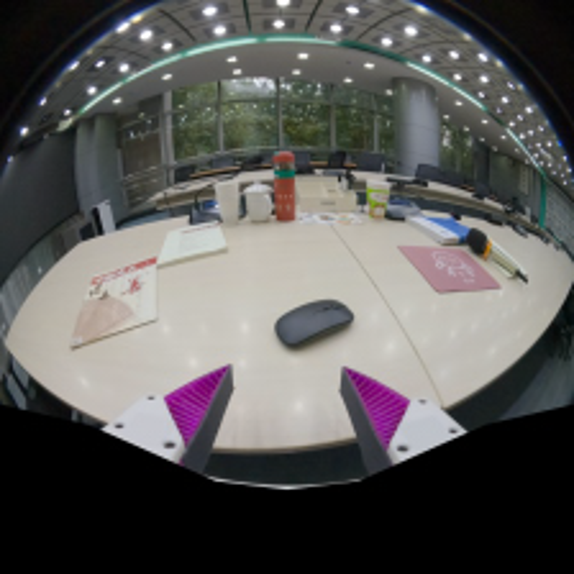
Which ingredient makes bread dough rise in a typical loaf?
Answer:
Yeast
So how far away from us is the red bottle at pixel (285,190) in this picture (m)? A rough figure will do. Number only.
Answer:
0.6
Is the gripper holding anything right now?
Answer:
No, nothing
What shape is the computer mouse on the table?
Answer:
It is a smooth, elongated oval.
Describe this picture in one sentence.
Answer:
A wide-angle view shows an open gripper over a pale table in a large room with big windows, with a few everyday items spread across the tabletop.
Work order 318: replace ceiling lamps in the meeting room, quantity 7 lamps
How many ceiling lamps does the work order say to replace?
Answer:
7 lamps
